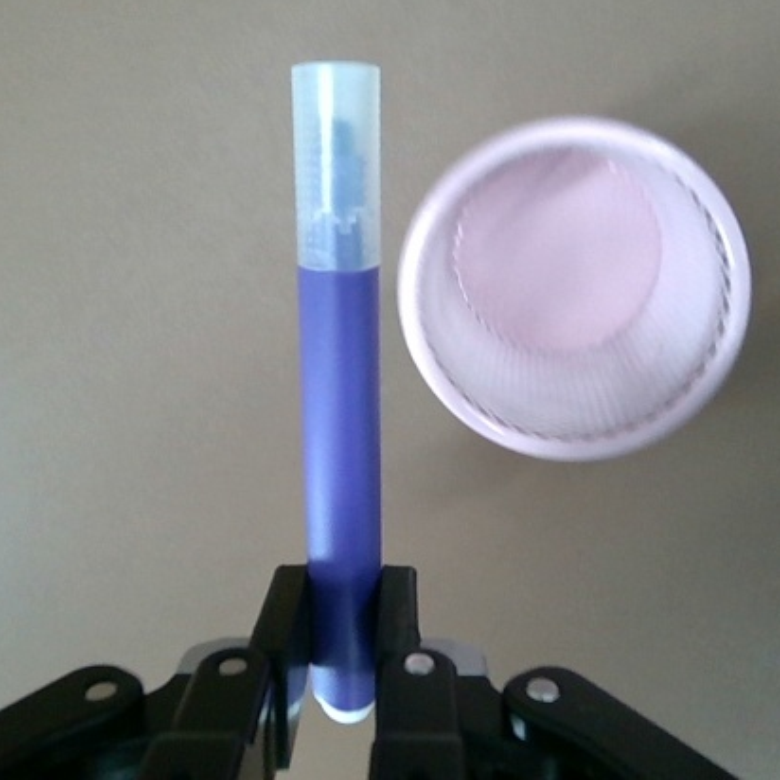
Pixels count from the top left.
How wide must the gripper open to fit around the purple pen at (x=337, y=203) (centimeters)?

1.5 centimeters.

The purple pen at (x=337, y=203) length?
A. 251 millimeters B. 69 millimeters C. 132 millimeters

C

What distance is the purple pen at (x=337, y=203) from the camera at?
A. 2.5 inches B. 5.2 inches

B

